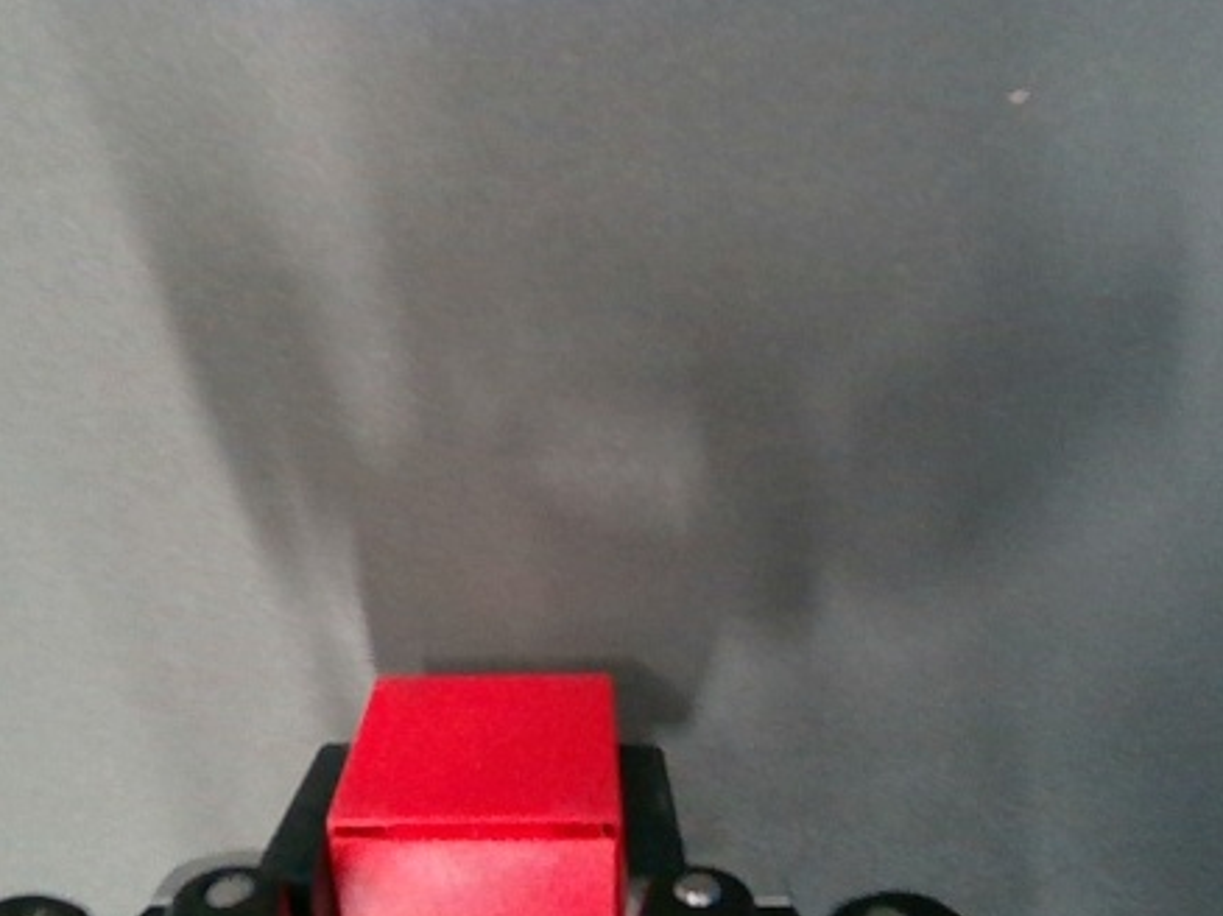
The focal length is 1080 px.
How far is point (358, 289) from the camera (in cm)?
15.3
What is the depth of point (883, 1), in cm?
13.7
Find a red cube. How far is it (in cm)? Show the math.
Pixel: (478, 808)
Opposite edges: (333, 865), (621, 865)
Apparent span = 621 − 333 = 288 px
Real span ≈ 3.4 cm
Depth = focal length × real span / apparent span = 1080 × 3.4 / 288 = 12.8 cm
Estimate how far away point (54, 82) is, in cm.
14.6
